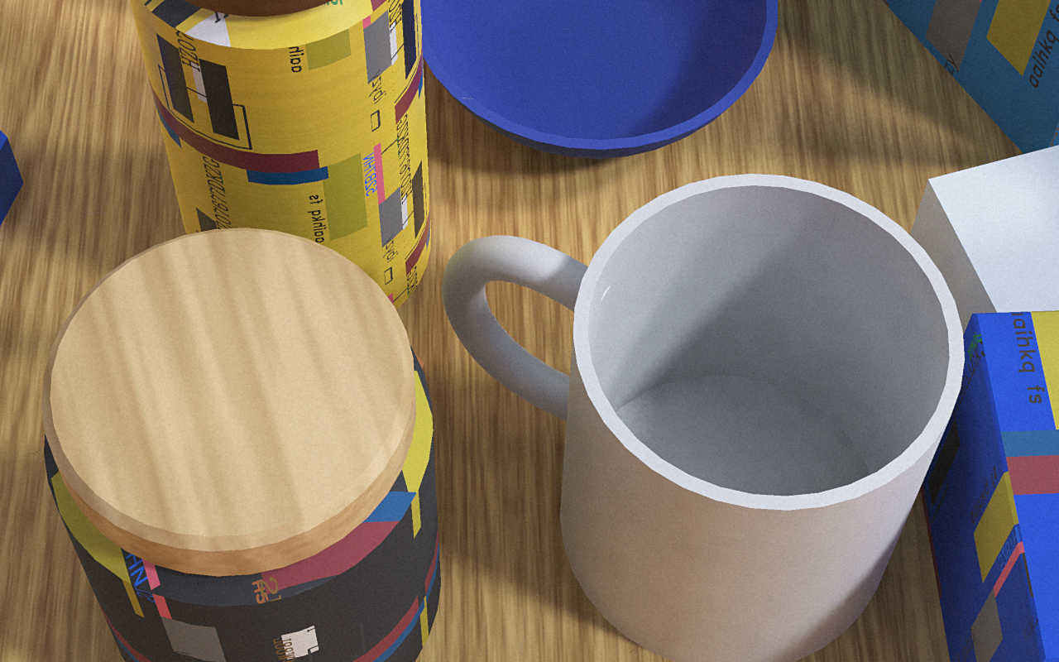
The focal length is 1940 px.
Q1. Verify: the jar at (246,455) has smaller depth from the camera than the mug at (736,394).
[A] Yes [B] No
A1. A

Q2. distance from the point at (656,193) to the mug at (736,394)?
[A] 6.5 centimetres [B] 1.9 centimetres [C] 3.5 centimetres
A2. A

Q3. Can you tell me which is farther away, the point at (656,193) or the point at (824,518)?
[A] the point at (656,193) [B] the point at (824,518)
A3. A

